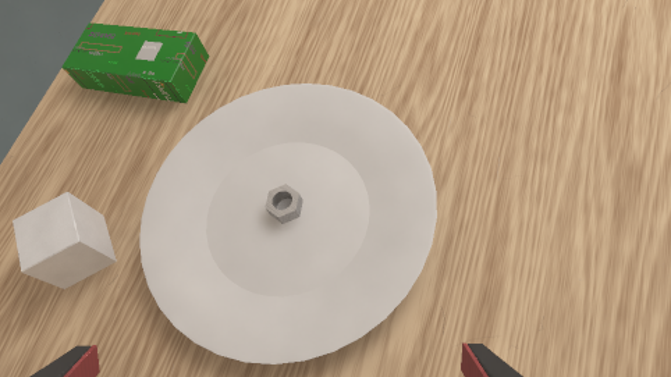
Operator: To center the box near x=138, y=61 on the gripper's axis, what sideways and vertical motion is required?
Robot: Left by 0.157 m, then up by 0.112 m
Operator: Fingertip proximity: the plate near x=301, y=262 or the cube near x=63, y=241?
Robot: The plate
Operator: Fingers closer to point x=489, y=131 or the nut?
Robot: The nut
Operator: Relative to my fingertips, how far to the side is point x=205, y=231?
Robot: Left by 0.081 m
